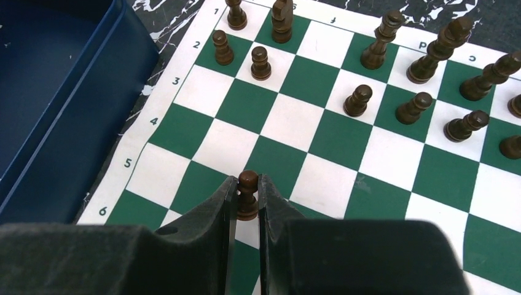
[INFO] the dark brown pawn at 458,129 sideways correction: right by 141 mm
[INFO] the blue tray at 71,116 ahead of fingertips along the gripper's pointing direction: 37 mm
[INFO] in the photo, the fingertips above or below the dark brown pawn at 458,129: below
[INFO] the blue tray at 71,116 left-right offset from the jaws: left by 106 mm
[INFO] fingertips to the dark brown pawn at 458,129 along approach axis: 40 mm
